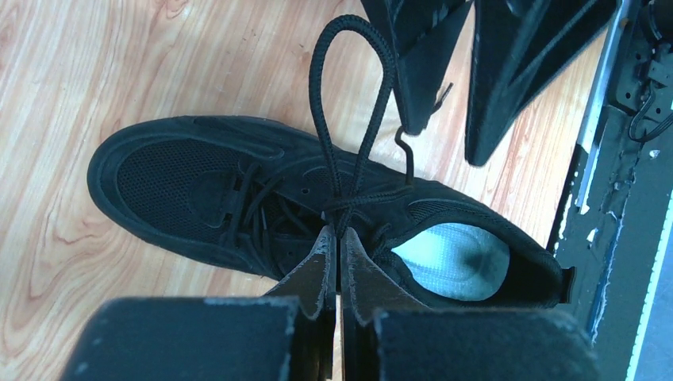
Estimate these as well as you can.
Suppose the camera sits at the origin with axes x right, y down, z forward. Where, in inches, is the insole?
3.0, 1.7, 9.3
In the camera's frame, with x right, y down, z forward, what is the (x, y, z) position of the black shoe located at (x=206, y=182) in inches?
-2.8, -0.2, 7.0
